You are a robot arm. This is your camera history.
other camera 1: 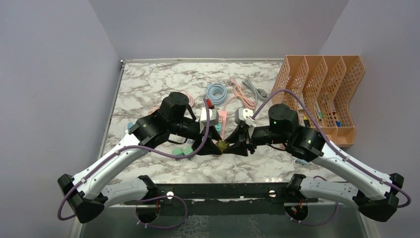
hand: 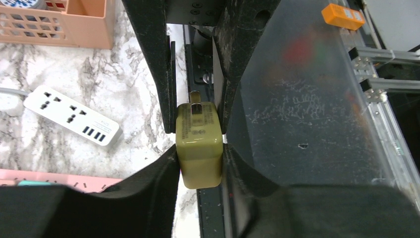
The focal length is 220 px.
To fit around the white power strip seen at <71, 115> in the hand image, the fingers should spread 0.05 metres.
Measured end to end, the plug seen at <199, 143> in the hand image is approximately 0.06 metres.
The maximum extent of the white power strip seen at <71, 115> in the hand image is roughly 0.16 metres.
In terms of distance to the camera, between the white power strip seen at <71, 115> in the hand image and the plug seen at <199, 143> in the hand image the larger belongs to the white power strip.
